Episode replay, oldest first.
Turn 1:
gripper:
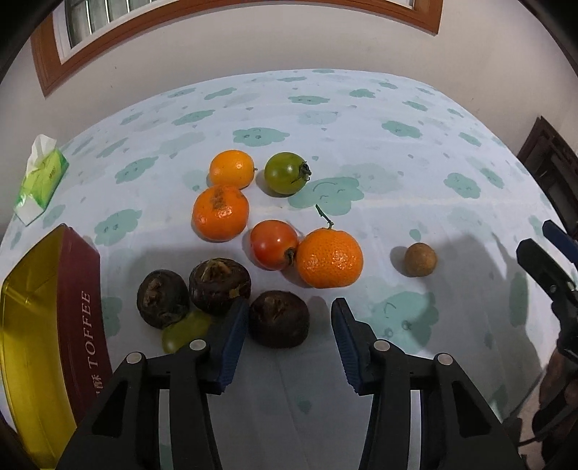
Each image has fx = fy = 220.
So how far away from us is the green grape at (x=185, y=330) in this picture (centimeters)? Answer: 10.0 centimetres
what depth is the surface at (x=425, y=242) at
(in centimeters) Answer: 16.2 centimetres
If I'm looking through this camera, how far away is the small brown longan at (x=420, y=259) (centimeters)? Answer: 13.5 centimetres
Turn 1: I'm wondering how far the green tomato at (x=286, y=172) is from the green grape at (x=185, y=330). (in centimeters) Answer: 12.9 centimetres
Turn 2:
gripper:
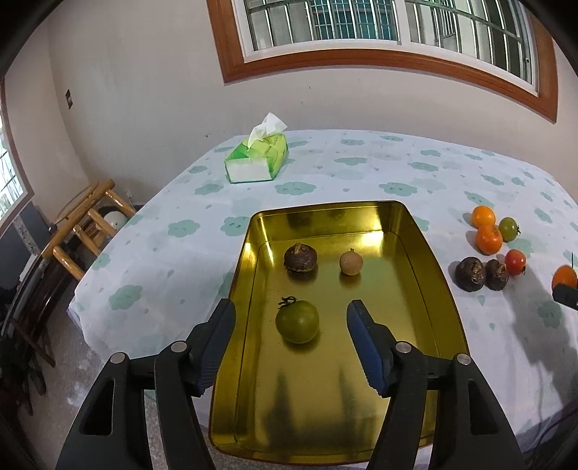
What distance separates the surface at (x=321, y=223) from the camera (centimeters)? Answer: 25.6 centimetres
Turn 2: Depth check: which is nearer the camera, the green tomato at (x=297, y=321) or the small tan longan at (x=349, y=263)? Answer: the green tomato
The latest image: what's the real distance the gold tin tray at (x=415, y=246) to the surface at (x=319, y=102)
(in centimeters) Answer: 76.1 centimetres
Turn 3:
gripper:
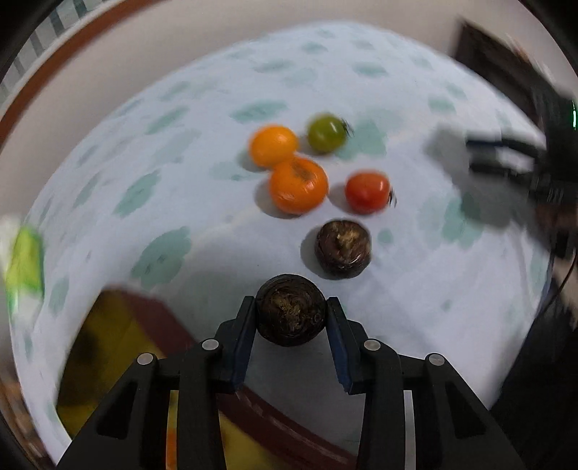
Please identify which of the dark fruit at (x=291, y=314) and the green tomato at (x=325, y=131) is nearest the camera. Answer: the dark fruit
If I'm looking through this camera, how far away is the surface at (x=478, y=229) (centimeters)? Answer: 14.9 centimetres
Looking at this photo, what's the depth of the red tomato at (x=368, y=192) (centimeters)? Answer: 14.0 centimetres
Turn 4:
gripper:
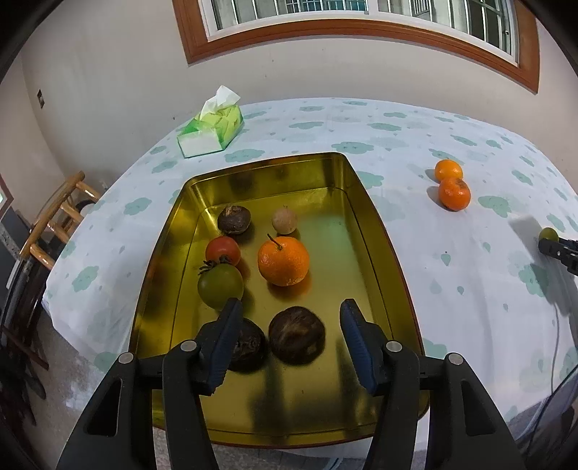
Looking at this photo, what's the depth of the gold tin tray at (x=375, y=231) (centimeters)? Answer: 15.6 centimetres
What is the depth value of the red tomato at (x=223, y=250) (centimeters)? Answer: 17.9 centimetres
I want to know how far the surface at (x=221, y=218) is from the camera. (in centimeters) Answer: 21.4 centimetres
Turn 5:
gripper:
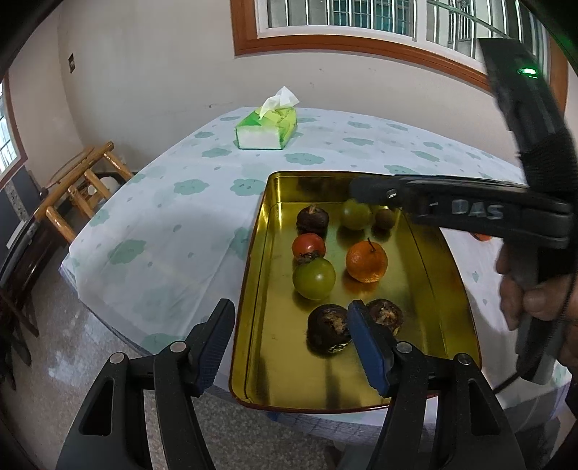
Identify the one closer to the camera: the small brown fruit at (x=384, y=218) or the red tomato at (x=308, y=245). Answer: the red tomato
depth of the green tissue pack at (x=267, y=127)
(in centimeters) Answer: 37.1 centimetres
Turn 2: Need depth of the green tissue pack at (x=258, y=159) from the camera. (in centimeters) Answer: 38.3 centimetres
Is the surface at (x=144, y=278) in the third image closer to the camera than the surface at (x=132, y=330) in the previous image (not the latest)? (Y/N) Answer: N
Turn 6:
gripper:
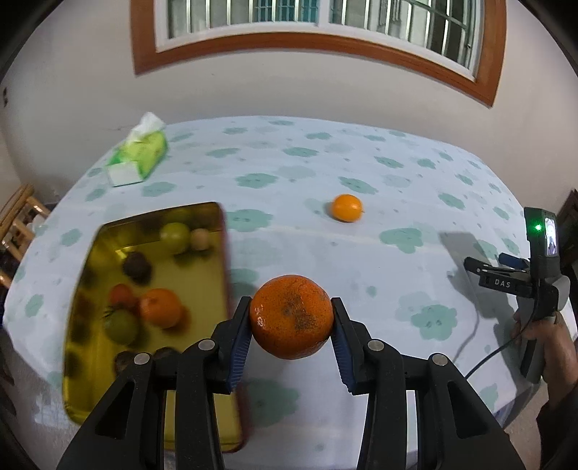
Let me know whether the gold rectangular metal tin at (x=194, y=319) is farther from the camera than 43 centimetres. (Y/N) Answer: N
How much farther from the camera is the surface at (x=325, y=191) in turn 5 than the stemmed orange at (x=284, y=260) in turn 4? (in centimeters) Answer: 10.9 centimetres
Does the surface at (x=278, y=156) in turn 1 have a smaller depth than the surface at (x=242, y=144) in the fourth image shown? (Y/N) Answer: Y
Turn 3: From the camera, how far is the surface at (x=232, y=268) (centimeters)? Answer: 15.5 centimetres
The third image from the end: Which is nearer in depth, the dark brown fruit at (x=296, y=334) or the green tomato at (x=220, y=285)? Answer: the dark brown fruit
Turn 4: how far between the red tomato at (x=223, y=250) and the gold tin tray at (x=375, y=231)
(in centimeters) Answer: 12.2 centimetres
